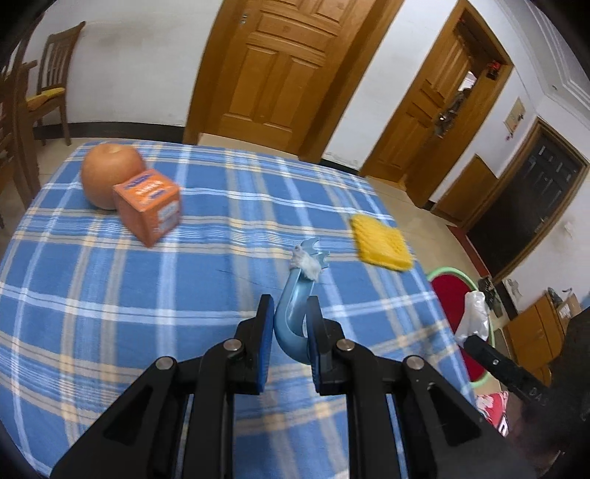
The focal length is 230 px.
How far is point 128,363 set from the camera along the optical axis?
0.109 meters

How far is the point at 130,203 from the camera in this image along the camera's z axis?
0.145 meters

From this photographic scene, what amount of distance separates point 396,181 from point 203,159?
246.7 cm

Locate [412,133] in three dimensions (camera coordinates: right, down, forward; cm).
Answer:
(118.6, -109.2, 180.9)

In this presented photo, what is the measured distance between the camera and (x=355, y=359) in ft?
0.219

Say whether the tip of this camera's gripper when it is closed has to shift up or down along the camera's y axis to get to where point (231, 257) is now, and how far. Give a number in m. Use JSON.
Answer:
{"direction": "up", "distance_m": 0.023}

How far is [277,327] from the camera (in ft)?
0.353

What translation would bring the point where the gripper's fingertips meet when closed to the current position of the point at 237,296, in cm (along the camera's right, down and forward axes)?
(-4.5, 0.8, 4.8)

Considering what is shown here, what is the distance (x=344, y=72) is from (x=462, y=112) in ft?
4.454

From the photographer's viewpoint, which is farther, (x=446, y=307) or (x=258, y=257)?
(x=446, y=307)

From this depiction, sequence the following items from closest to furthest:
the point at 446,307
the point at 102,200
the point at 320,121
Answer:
the point at 102,200
the point at 446,307
the point at 320,121

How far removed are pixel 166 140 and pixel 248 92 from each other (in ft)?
2.159

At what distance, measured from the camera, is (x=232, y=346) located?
0.239 feet

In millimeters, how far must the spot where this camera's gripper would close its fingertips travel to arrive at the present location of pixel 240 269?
80

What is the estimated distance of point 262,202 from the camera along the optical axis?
26.8 cm

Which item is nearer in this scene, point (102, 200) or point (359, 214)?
point (102, 200)

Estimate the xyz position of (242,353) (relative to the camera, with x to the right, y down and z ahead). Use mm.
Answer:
(-17, 38, 72)

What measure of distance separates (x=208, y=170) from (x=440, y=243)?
83.84 inches

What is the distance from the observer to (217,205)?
237mm

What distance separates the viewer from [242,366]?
6.8 cm

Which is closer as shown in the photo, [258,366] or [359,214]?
[258,366]

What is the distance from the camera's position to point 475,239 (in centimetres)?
224.1

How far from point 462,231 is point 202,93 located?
3180mm

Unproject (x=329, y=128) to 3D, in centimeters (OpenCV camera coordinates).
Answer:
(25.7, -79.5, 139.4)

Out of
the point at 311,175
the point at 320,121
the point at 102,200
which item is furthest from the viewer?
the point at 320,121

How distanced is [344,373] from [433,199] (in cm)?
257.9

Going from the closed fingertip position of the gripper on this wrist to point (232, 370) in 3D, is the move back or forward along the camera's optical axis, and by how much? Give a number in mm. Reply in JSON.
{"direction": "back", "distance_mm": 64}
